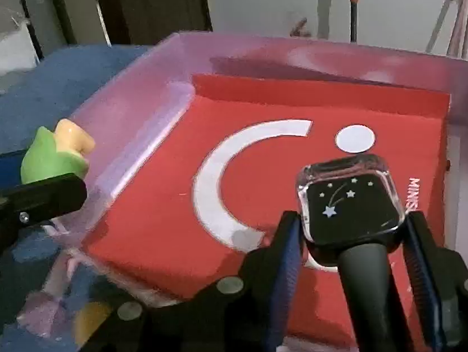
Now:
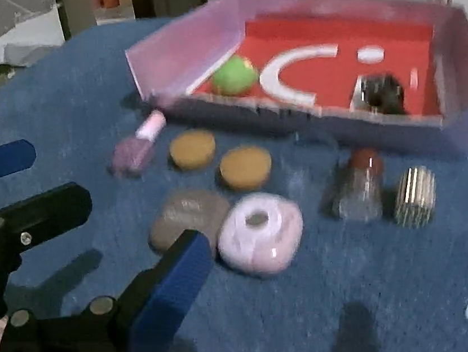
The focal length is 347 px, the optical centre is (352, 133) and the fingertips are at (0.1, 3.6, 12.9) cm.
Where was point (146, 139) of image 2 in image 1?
[54, 298]
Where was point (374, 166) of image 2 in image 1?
out of view
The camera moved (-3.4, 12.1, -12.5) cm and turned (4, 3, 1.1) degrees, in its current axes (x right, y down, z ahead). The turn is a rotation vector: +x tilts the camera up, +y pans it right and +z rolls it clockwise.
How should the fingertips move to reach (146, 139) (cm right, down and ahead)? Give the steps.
Match in image 1: (54, 298)
Lens distortion: too large to triangulate
Estimated depth: about 25.3 cm
Right of the camera: about -17.1 cm
Down from the camera: about 0.5 cm
From the fingertips = (right, down, depth) - fingertips = (-17.1, 0.5, 25.3) - (0.1, 3.6, 12.9) = (-17.2, -3.1, 12.4) cm
Would the fingertips close on that exact spot? no
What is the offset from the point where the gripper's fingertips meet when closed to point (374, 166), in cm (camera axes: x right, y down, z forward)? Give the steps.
Match in image 1: out of view, so can't triangulate
Estimated depth: about 23.2 cm
Right of the camera = (x - centre x) * depth / focal length = (374 - 352) * 23.2 / 347 = 1.5 cm
Down from the camera = (y - centre y) * depth / focal length = (166 - 133) * 23.2 / 347 = 2.2 cm
From the fingertips = (right, down, depth) - fingertips = (1.5, 2.2, 23.2) - (0.1, 3.6, 12.9) = (1.4, -1.4, 10.3) cm
Would the fingertips close on that exact spot? no
